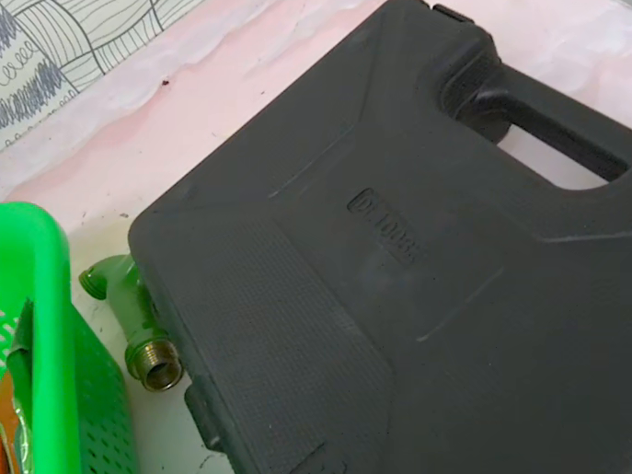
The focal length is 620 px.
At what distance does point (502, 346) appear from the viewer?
18.6 centimetres

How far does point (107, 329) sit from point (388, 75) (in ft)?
0.695

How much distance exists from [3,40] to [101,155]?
161 mm

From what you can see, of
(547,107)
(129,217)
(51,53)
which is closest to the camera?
(547,107)

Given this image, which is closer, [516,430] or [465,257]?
[516,430]

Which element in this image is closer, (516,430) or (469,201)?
(516,430)

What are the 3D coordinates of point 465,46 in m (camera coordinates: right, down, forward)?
(0.065, -0.077, 0.273)

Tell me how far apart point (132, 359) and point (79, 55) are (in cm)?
36.6

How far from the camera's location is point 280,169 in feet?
0.909

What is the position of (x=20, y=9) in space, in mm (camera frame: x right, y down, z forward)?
(-255, -183, 541)

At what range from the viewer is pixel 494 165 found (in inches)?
8.88

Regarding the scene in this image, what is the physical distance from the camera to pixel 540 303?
7.41 inches

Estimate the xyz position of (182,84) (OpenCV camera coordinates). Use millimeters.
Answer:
(-105, -112, 493)

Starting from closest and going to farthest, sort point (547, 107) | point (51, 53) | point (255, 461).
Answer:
point (255, 461)
point (547, 107)
point (51, 53)

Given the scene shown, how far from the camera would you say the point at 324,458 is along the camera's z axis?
0.189 metres

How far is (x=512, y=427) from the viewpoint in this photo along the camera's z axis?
17.1 centimetres

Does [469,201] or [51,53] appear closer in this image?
[469,201]

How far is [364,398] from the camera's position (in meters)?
0.195

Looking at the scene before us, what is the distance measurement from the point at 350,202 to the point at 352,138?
35 mm

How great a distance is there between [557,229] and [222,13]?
1.332 feet

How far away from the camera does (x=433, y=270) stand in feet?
0.693

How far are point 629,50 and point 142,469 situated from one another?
1.023 ft

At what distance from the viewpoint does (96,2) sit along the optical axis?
560 millimetres
